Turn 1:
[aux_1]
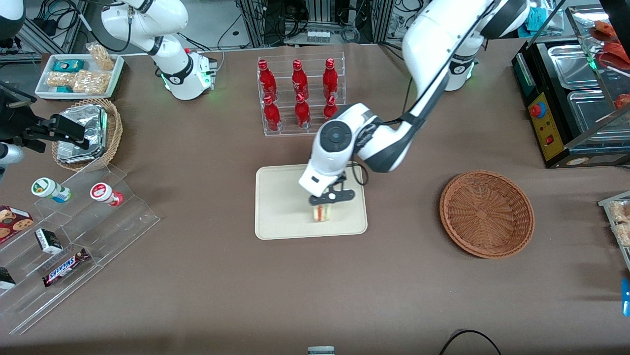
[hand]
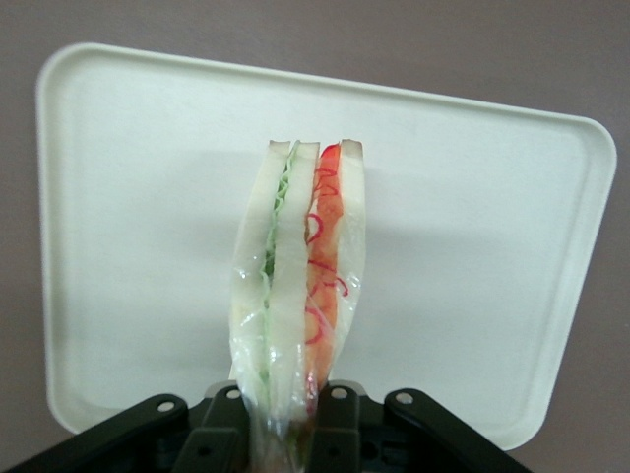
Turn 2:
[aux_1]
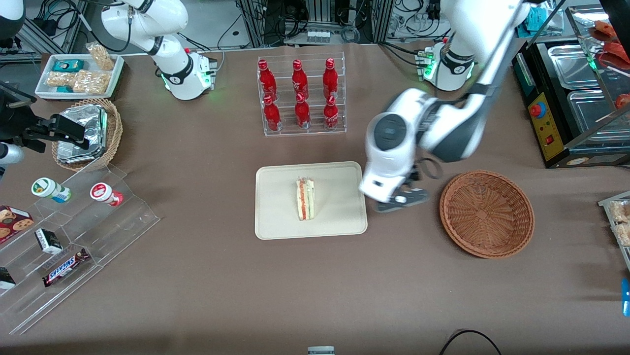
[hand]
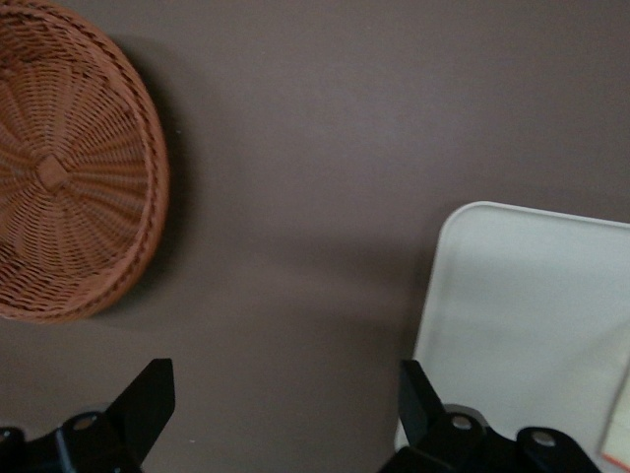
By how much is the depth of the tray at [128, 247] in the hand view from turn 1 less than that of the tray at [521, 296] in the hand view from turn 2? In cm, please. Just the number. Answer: 7.3
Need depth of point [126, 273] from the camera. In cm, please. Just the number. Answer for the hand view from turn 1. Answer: 26.2
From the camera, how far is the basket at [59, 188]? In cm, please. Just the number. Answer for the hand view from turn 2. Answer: 39.4
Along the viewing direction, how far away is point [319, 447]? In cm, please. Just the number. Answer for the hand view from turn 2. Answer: 39.3
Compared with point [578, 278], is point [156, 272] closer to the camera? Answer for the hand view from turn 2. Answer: Nope
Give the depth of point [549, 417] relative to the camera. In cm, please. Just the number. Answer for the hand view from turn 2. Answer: 34.3
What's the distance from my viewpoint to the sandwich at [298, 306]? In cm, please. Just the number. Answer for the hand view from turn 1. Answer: 12.4
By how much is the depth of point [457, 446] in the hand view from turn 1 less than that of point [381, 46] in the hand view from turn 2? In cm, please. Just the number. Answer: 23.0
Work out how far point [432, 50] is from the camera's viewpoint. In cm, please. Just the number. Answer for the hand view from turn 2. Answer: 31.6
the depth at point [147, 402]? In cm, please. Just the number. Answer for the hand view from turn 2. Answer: 12.5
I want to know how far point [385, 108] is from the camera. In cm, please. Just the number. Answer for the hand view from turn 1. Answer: 25.8
